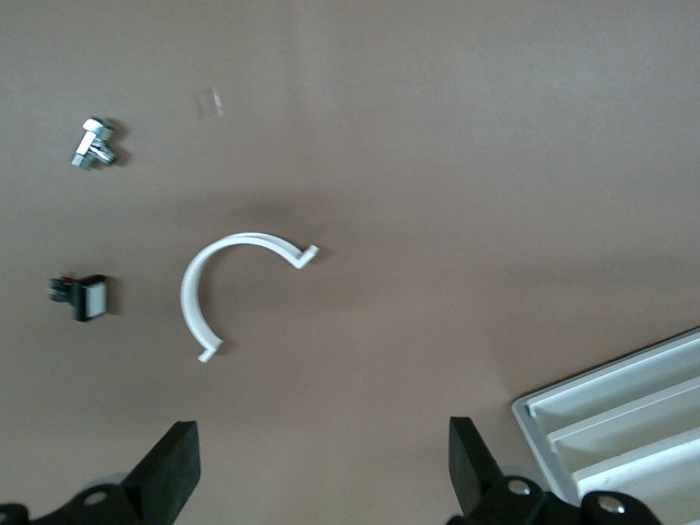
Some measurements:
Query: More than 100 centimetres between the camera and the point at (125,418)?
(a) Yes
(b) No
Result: (b) No
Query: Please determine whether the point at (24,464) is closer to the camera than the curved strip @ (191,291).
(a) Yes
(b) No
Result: (b) No
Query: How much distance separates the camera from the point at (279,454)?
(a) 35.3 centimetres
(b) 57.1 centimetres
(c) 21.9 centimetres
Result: (b) 57.1 centimetres
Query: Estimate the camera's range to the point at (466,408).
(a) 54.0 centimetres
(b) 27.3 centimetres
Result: (a) 54.0 centimetres
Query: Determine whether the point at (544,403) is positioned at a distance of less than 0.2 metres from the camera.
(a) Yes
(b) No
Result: (b) No
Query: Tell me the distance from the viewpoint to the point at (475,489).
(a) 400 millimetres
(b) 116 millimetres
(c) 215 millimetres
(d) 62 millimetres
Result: (b) 116 millimetres
